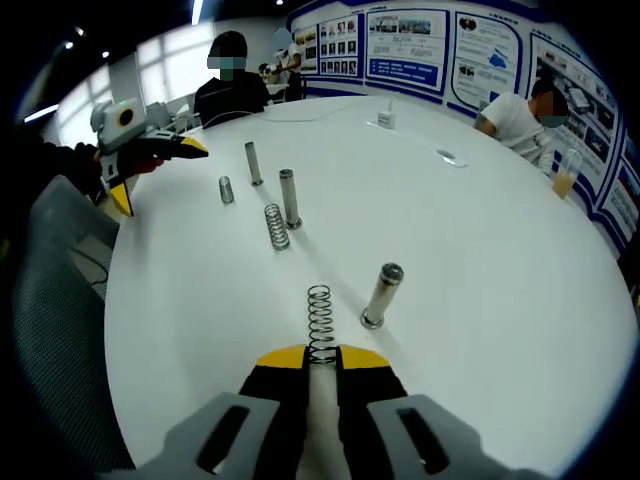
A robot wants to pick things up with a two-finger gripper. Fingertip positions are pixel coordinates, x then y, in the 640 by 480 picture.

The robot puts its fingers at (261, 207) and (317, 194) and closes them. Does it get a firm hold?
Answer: Yes

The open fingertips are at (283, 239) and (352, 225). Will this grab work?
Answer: No

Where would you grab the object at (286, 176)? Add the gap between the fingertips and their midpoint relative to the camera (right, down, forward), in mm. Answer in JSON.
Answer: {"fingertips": [[259, 211], [320, 194]], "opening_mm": 57, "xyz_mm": [-29, -40, 182]}

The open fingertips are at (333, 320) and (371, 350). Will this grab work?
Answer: No

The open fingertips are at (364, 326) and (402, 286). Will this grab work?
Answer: Yes

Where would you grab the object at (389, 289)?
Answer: [[346, 291], [412, 310]]

